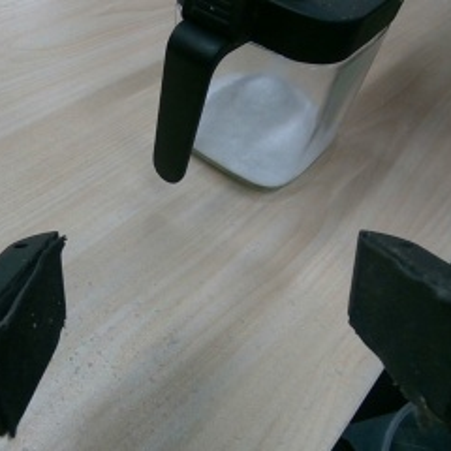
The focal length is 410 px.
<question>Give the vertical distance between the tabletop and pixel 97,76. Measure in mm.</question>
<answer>0</answer>
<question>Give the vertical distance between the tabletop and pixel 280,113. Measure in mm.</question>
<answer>38</answer>
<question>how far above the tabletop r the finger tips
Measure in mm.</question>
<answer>45</answer>
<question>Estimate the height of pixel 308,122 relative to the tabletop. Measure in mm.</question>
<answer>37</answer>
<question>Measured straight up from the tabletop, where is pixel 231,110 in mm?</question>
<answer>32</answer>
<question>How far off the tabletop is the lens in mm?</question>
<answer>139</answer>
